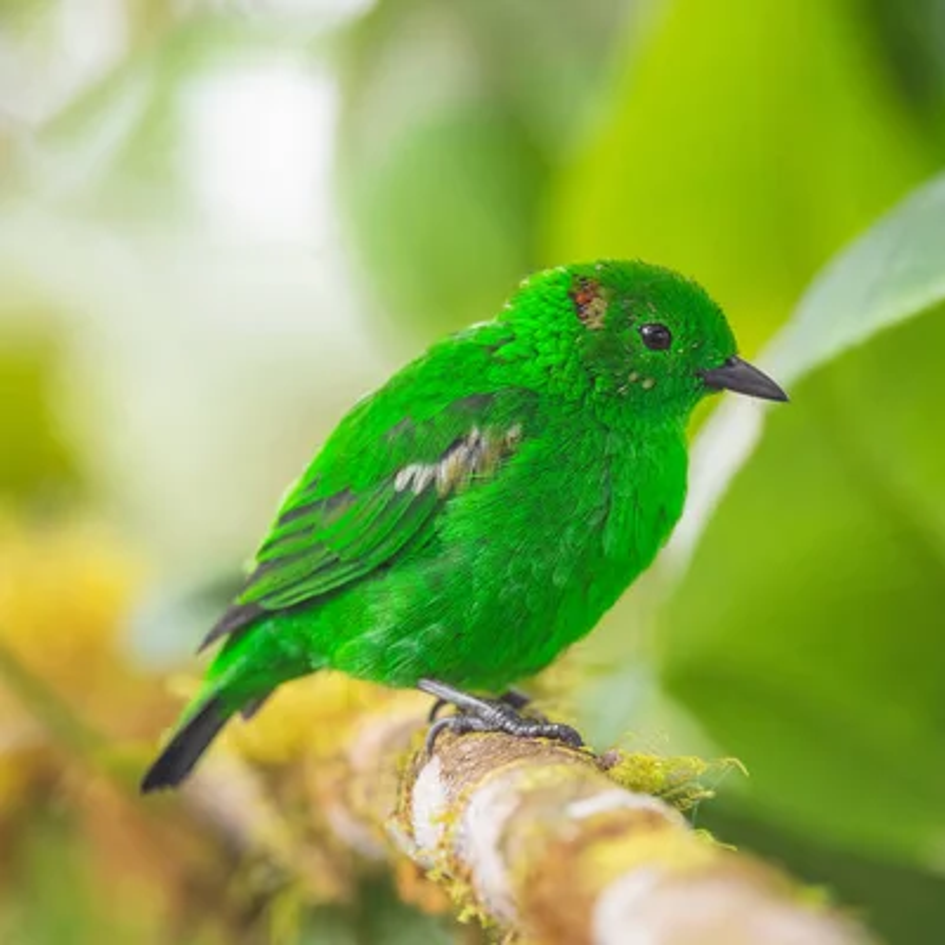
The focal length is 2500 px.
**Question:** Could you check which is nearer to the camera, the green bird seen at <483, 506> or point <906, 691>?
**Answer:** The green bird seen at <483, 506>

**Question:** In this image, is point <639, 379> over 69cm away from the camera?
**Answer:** No

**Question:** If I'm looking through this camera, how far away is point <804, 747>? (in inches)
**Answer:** 21.5in

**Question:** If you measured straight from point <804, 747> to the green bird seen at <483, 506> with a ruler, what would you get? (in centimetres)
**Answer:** 19.0cm

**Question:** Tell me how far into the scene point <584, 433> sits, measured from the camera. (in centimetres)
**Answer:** 37.7cm

